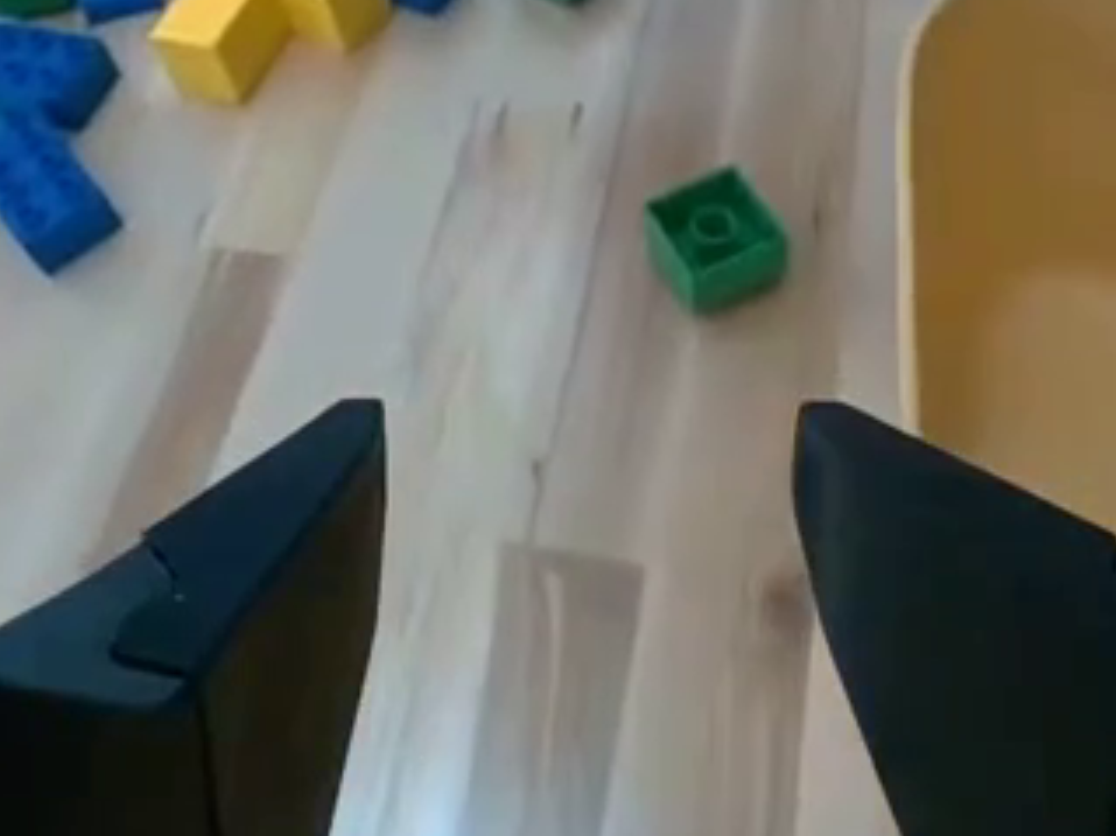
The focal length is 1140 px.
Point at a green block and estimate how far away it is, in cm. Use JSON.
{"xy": [711, 229], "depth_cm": 33.8}
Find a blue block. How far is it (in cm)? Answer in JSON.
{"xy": [19, 162], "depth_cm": 39.4}
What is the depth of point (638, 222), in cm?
36.2
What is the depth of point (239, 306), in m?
0.368
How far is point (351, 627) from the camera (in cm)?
9.0
